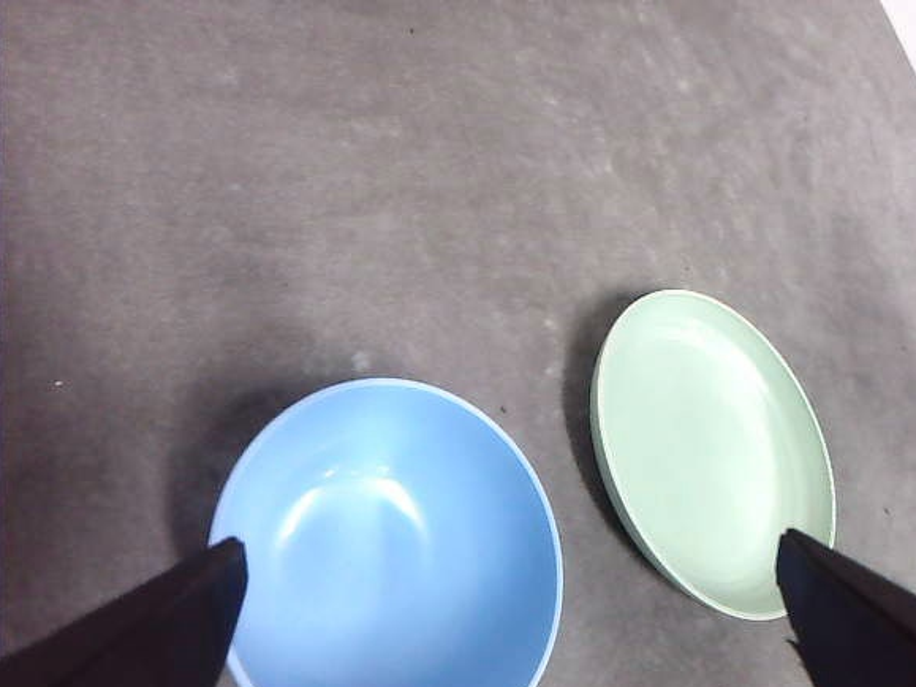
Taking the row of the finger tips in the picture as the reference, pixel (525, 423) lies above it.
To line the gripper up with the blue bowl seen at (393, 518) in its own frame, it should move 54 millimeters left and 95 millimeters down.
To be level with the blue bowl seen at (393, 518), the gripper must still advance 167 millimeters.
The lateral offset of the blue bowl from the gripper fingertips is 54 millimeters left.
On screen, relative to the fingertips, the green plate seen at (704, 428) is higher.
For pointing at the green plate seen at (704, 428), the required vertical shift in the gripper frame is down.
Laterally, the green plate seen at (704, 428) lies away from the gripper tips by 119 millimeters right.
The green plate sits 455 millimeters from the camera.
